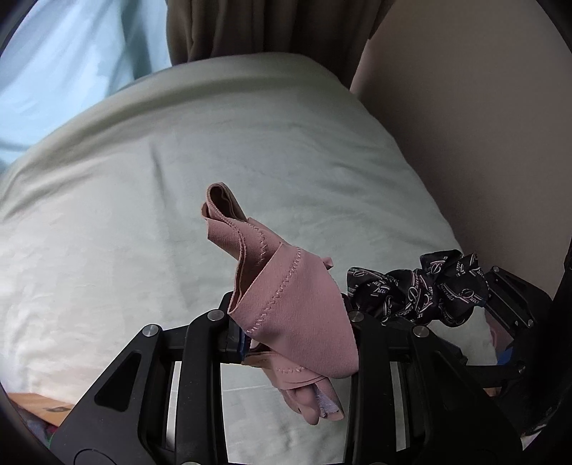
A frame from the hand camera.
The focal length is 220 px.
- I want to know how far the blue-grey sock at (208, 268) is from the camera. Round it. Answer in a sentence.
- I can't see the blue-grey sock here.
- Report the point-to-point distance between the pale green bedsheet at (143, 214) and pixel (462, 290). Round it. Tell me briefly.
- 0.28 meters or so.
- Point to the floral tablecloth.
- The camera can't see the floral tablecloth from here.
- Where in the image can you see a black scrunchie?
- (421, 286)
